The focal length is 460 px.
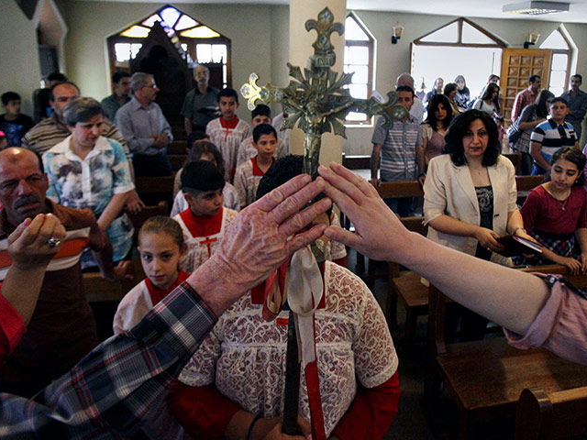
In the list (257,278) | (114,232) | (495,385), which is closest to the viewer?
(257,278)

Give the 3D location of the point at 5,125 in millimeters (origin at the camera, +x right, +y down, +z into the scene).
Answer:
(-3106, -1025, 4938)

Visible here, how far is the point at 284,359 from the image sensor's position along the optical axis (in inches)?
53.3

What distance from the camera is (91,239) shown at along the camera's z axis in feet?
7.06

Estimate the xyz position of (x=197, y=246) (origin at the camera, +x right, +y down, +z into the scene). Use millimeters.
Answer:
(-499, 136, 2375)

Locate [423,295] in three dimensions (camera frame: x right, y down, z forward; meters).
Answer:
(0.85, 0.50, 2.98)

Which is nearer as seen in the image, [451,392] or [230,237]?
[230,237]

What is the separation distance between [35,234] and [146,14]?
400 inches

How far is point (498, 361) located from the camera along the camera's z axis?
7.60 feet

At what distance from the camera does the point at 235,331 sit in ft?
4.46

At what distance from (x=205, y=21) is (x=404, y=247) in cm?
1053

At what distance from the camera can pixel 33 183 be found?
183 cm

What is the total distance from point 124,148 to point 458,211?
2370mm

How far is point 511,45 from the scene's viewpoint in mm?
12227

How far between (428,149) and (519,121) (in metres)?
2.96

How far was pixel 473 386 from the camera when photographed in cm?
217

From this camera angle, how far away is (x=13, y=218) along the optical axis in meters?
1.82

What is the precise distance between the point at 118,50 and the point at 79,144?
8.27 metres

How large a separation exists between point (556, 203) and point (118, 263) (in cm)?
276

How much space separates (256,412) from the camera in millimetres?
1395

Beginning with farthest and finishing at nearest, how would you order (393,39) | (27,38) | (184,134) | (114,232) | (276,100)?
1. (393,39)
2. (184,134)
3. (27,38)
4. (114,232)
5. (276,100)

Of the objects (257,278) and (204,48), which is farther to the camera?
(204,48)
